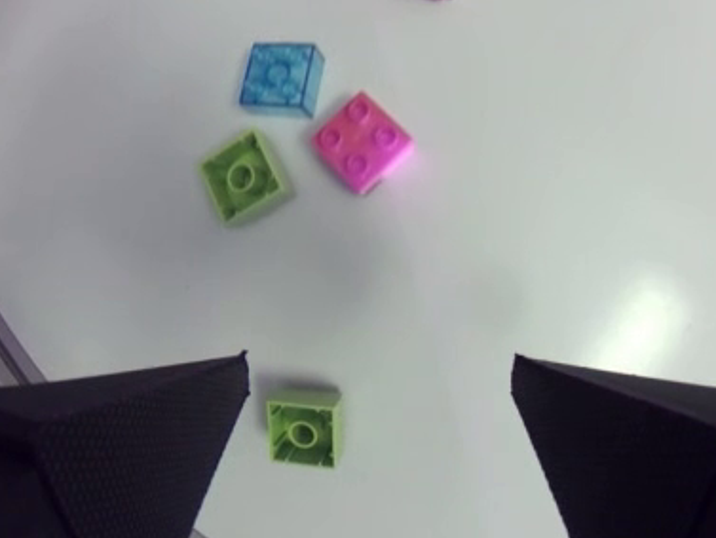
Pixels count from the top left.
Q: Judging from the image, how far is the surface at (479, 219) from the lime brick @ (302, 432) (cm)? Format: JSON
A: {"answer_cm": 12.7}
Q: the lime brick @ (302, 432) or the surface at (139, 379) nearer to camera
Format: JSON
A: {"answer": "surface at (139, 379)"}
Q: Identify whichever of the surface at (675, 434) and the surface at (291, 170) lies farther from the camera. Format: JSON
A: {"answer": "surface at (291, 170)"}
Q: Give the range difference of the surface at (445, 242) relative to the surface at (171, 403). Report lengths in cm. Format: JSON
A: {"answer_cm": 11.9}
